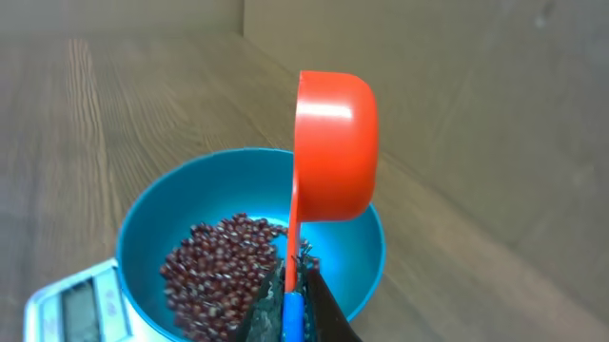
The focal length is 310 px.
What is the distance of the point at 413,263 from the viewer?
31.6 cm

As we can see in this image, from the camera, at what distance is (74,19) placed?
71.8 centimetres

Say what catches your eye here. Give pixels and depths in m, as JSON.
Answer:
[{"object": "beans", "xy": [214, 271], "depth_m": 0.228}, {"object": "scoop", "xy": [332, 146], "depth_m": 0.099}, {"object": "bowl", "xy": [172, 214], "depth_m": 0.236}]

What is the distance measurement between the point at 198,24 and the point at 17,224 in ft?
2.31

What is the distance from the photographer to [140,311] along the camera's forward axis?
150mm

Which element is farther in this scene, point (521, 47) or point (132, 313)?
point (521, 47)

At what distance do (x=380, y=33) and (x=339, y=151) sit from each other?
1.331 ft

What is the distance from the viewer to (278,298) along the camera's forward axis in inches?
2.80

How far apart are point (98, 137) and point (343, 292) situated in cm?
40.5

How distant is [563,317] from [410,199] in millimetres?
182

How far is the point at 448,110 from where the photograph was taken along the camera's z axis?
380mm

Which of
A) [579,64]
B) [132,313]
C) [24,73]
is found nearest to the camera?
[132,313]

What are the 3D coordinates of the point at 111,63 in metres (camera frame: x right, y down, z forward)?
(-0.402, -0.225, 0.647)

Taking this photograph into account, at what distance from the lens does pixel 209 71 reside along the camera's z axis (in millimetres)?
659

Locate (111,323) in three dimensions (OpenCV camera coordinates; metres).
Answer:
(-0.137, 0.111, 0.220)

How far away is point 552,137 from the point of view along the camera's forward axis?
0.959 feet

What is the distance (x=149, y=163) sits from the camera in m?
0.40

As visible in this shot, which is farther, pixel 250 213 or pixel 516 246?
pixel 516 246
